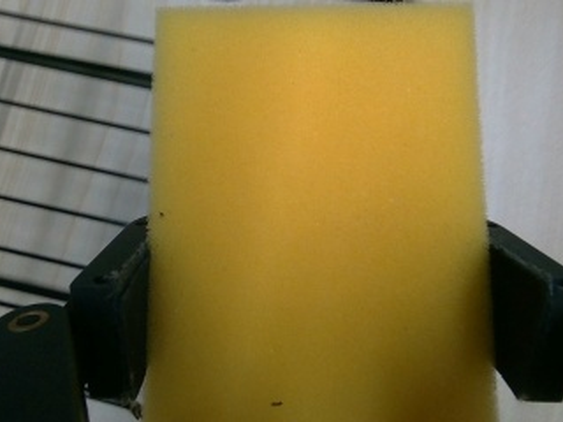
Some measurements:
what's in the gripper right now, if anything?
A yellow sponge block.
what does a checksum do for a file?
It's a short value computed from the file's data that lets you check whether the file was changed or corrupted.
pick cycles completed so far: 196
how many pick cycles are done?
196 pick cycles have been completed so far.
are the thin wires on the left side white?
No, they're dark, nearly black.
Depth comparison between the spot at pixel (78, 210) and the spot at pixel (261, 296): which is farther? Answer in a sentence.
The spot at pixel (78, 210) is further away.
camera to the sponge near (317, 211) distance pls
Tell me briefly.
About 76 mm.
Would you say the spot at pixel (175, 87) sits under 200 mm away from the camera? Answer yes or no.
yes
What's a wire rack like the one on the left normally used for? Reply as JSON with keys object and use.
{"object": "wire rack", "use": "holding or storing items"}
